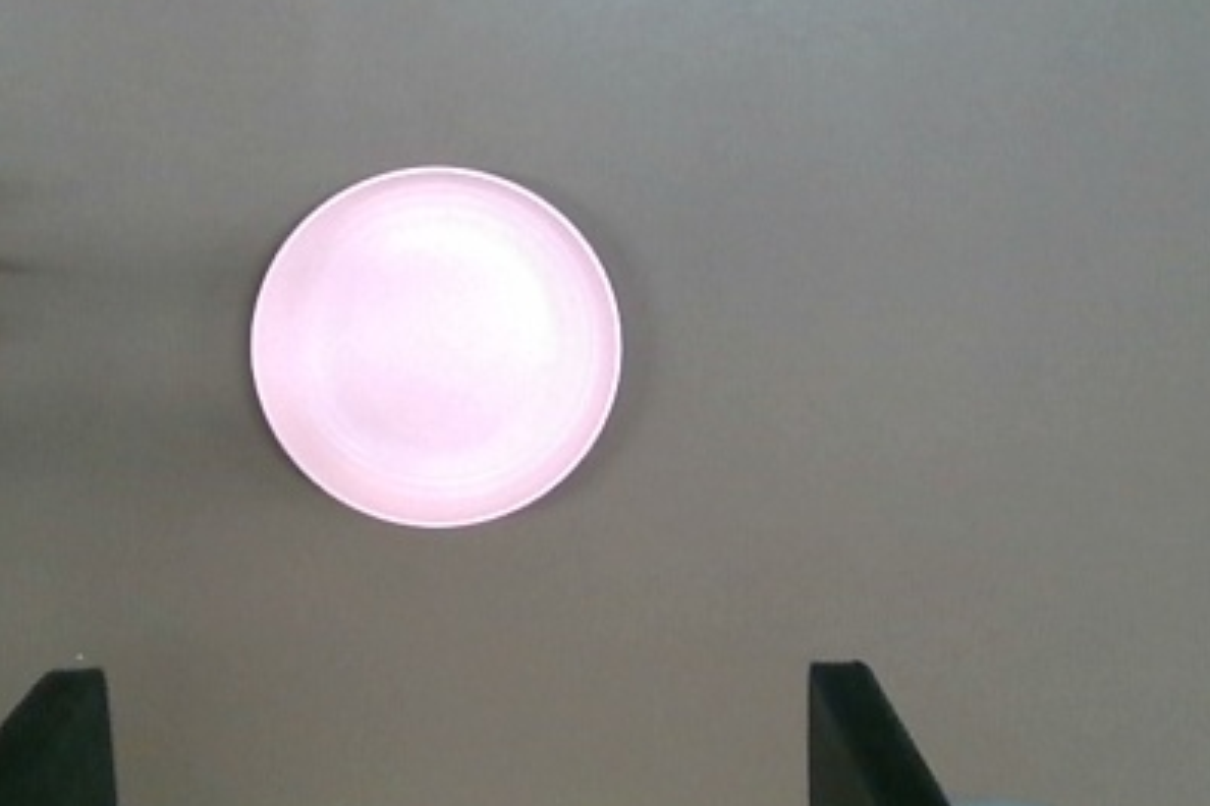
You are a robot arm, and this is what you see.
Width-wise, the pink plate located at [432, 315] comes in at 19.6 cm.
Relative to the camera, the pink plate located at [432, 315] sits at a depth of 64.7 cm.
